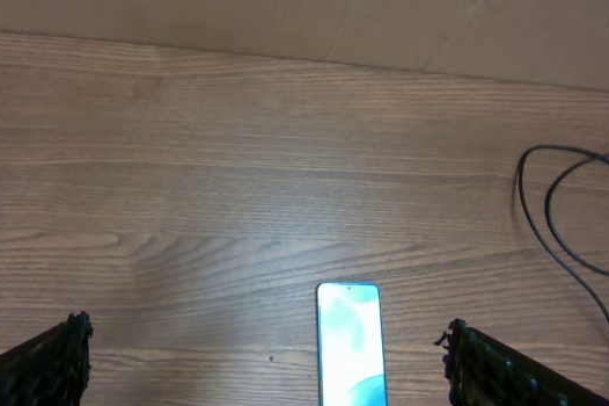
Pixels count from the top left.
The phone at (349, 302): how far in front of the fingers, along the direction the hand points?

275 millimeters from the fingertips.

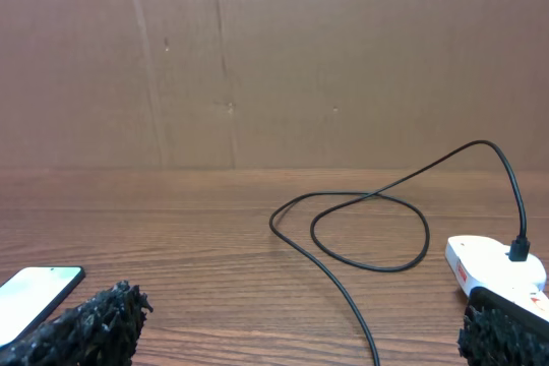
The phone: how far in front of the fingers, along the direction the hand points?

172 millimeters from the fingertips.

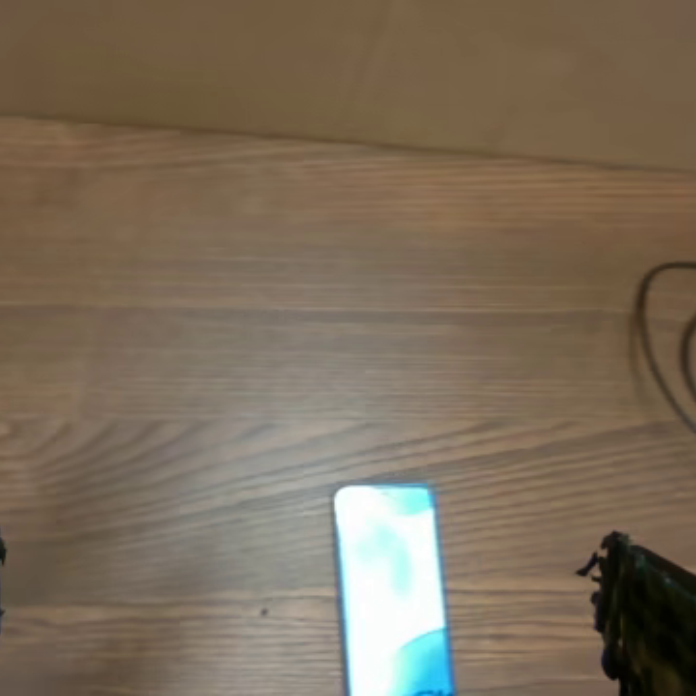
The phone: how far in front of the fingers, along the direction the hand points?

234 millimeters from the fingertips.

